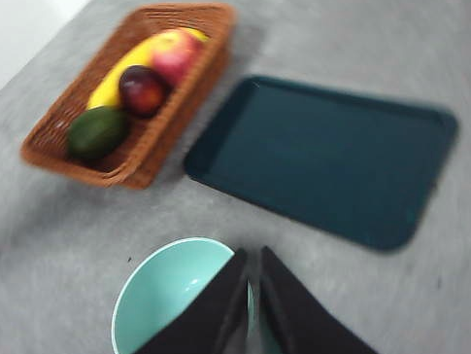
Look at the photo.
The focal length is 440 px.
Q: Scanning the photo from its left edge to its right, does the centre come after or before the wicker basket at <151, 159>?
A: after
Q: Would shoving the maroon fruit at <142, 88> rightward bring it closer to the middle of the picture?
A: yes
